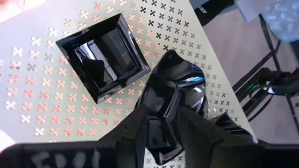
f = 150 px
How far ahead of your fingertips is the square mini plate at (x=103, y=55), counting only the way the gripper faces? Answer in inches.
1.8
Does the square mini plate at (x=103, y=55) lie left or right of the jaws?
left
